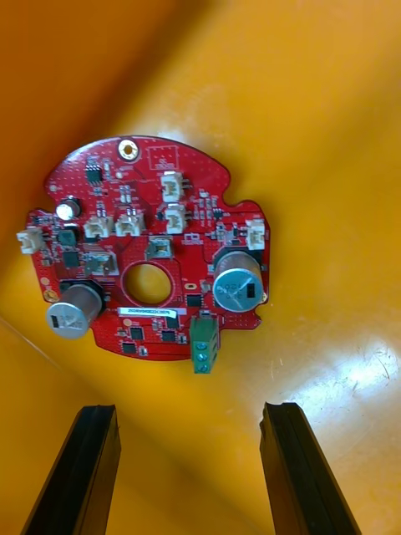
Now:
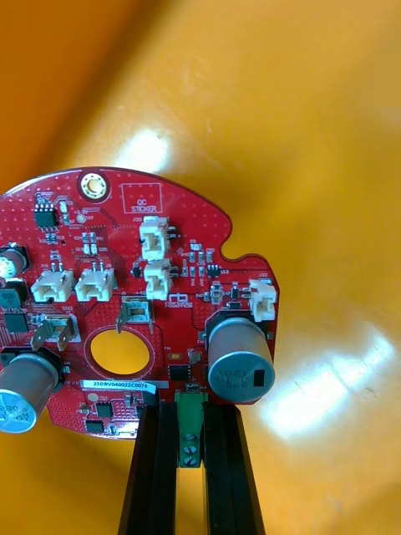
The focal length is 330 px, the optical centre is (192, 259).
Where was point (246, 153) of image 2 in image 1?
[356, 88]
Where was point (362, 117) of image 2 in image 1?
out of view
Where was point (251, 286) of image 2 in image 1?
moved
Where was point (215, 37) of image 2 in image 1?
out of view
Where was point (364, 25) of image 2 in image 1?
out of view
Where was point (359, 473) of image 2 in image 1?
out of view
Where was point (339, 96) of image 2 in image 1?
out of view
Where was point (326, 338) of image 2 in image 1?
out of view
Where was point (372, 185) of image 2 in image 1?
out of view
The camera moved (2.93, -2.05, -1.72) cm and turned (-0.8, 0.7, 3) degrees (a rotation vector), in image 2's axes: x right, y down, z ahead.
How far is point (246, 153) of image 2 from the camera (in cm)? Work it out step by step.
Match in image 1: (356, 88)
Lens distortion: small
Without the rotation = (356, 88) rotated by (0.8, -0.7, -3) degrees = (343, 75)
Shift in x = 343 − 246 = 97 px
Pixels from centre = 343 − 192 = 151 px
Depth = (focal length × move right − pixels from centre × move ahead) ÷ shift = (330 × 2.93 − 151 × (-1.72)) ÷ 97 = (966.9 − (-259.72)) ÷ 97 = 1226.62 ÷ 97 = 12.6 cm
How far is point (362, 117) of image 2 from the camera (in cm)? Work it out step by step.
Match in image 1: out of view, so can't triangulate
Estimated depth ≈ 11.7 cm
